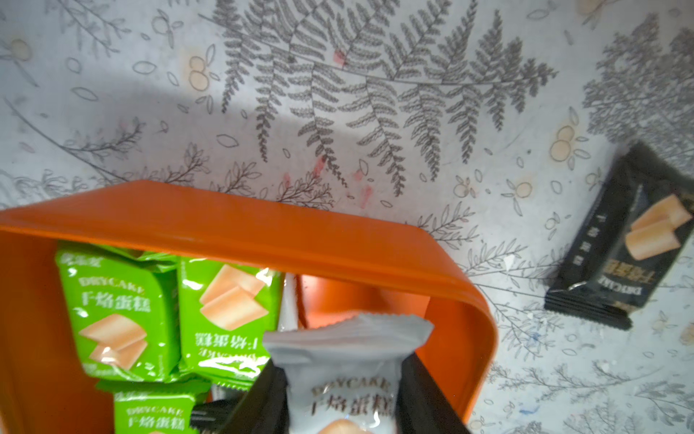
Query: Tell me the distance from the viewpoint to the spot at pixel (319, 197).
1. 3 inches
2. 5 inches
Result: 2
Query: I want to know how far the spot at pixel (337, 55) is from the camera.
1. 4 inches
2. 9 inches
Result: 1
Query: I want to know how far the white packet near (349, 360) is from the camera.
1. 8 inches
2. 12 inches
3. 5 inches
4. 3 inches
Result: 4
